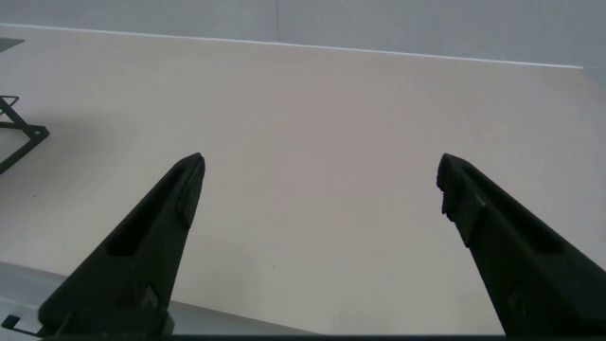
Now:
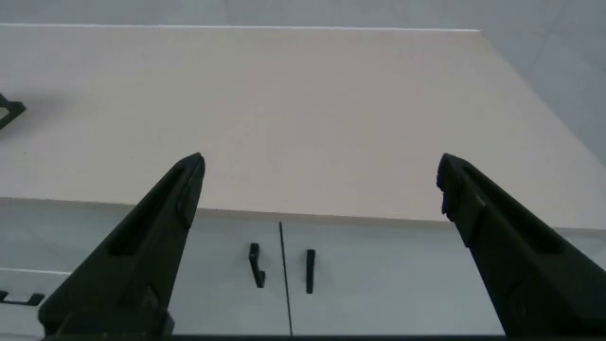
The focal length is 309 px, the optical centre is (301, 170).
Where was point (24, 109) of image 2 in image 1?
[47, 134]
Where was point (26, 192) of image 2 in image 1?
[31, 256]
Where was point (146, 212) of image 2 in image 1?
on the gripper
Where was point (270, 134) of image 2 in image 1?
[321, 201]
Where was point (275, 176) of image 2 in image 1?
[326, 269]
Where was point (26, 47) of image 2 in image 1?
[61, 56]
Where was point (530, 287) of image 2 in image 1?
on the gripper
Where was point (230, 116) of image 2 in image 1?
[274, 169]
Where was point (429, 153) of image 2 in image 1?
hidden
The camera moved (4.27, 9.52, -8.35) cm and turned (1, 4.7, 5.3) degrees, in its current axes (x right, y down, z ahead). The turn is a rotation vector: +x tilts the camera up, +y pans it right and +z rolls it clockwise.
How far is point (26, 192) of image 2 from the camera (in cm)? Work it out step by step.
In image 1: (31, 256)
Lens distortion: small
With the camera's turn undone = (31, 256) rotated by (-1, -4.7, -5.3) degrees = (-9, 297)
Parallax in y = 297 - 192 = 105 px
Pixels from centre = 297 - 170 = 127 px
Depth = (focal length * move down - pixels from centre * move ahead) / parallax = (309 * 9.52 - 127 * (-8.35)) / 105 = (2941.68 - (-1060.45)) / 105 = 4002.13 / 105 = 38.1 cm
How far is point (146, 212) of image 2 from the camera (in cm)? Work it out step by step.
In image 1: it moves with the camera, so can't triangulate
Depth by eye ~ 8.8 cm
